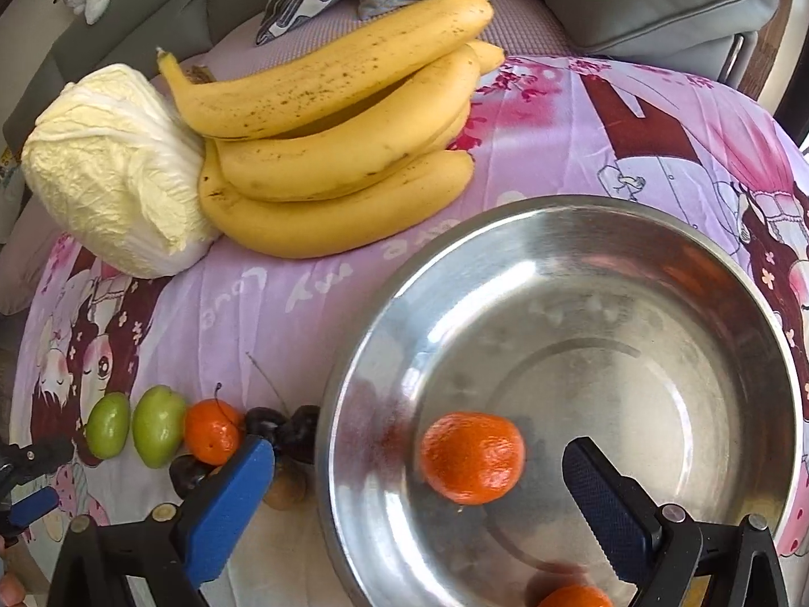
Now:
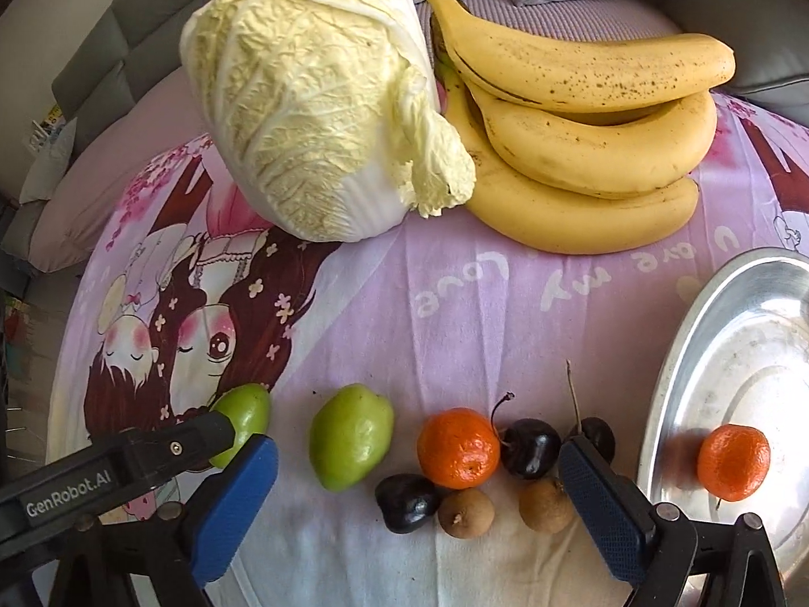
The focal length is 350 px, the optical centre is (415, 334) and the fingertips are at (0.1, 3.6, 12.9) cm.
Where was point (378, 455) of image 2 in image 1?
[173, 439]
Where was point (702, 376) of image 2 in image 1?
[445, 360]
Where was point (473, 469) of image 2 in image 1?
[212, 447]
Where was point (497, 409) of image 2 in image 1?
[248, 400]
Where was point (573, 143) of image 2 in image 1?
[275, 161]
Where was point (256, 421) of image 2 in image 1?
[117, 420]
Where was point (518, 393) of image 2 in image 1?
[262, 386]
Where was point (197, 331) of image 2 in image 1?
[93, 356]
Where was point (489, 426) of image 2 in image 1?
[234, 413]
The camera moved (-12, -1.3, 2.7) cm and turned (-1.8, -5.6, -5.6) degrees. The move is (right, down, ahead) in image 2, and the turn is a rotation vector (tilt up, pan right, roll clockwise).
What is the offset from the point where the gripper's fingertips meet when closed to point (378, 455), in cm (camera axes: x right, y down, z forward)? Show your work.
Same point in image 1: (173, 439)
Lens distortion: too large to triangulate
Depth by eye ≈ 15.6 cm
Right of the camera ≈ -1.7 cm
Down from the camera ≈ 5.7 cm
From the fingertips = (right, down, depth) - fingertips = (-1.7, 5.7, 15.6) - (0.1, 3.6, 12.9) = (-1.8, 2.1, 2.7) cm
Would closing now pinch that exact spot? no
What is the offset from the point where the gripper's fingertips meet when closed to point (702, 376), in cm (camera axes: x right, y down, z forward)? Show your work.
Same point in image 1: (445, 360)
Lens distortion: too large to triangulate
Depth by eye ≈ 13.6 cm
Right of the camera ≈ 15.0 cm
Down from the camera ≈ 2.2 cm
From the fingertips = (right, down, depth) - fingertips = (15.0, 2.2, 13.6) - (0.1, 3.6, 12.9) = (14.9, -1.4, 0.7) cm
Would closing now pinch that exact spot? no
